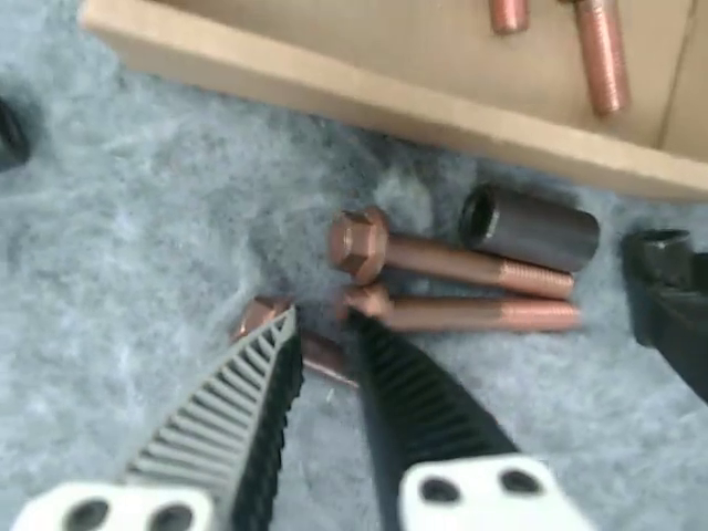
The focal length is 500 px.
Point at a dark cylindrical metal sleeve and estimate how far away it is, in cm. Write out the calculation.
Location: (510, 224)
Edges: (463, 212), (596, 246)
Span in pixels = √((596 - 463)² + (246 - 212)²) = 137 px
Real span ≈ 3.5 cm
Distance = focal length · real span / span in pixels = 500 · 3.5 / 137 = 12.8 cm
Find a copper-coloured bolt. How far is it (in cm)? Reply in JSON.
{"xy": [510, 22], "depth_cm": 12.2}
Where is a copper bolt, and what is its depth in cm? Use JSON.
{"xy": [406, 314], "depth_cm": 12.7}
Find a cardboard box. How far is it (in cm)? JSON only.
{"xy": [418, 71], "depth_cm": 12.7}
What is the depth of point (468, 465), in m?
0.077
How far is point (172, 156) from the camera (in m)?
0.118
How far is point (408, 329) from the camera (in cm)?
13.0
